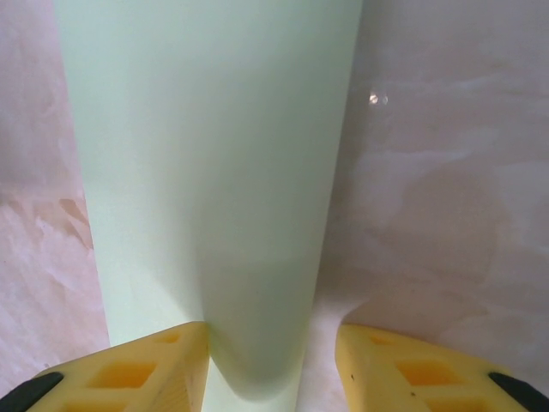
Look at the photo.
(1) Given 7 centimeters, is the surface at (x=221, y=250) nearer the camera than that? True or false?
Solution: False
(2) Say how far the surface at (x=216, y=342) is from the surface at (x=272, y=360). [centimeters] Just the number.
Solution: 1.8
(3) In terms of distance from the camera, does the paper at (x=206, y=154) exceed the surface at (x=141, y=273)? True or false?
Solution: False
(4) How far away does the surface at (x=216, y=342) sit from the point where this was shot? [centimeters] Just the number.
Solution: 10.1
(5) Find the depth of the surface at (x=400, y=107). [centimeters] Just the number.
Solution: 6.5
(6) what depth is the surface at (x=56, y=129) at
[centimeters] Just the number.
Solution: 11.0
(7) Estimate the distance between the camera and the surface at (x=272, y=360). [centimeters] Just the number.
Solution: 9.8
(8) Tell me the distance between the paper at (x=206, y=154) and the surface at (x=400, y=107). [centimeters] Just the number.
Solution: 4.5
